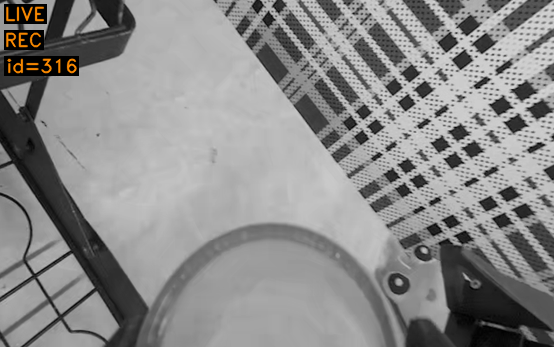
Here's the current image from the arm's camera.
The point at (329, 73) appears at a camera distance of 657 mm.
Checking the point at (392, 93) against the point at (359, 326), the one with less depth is the point at (359, 326).
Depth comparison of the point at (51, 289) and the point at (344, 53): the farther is the point at (344, 53).
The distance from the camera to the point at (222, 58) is 592 mm.
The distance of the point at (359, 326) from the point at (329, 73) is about 598 mm.
